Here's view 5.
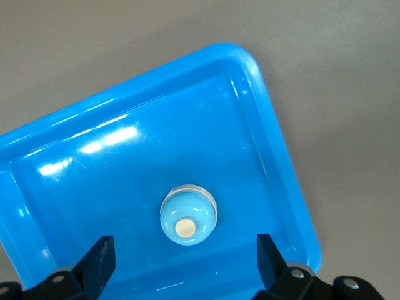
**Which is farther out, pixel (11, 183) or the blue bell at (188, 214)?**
Pixel (11, 183)

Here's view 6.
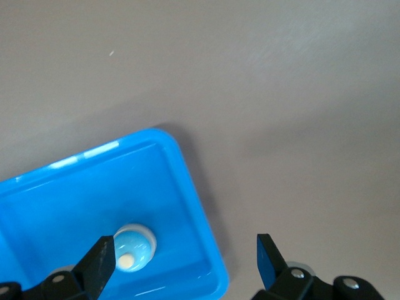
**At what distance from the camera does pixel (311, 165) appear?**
32.7 centimeters

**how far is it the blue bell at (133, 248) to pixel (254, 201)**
17.8 centimeters

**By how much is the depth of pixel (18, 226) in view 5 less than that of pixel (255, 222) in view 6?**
6.9 centimeters

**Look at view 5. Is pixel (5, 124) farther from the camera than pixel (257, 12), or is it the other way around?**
Pixel (5, 124)

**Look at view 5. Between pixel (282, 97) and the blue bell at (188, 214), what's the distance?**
15.4 centimeters

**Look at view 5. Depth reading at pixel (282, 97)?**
25.1 centimeters

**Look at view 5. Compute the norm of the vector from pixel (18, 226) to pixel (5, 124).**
12.1 centimeters

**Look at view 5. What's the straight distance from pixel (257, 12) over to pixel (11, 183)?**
33.5 centimeters

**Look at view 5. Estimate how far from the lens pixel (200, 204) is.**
24.9 centimeters

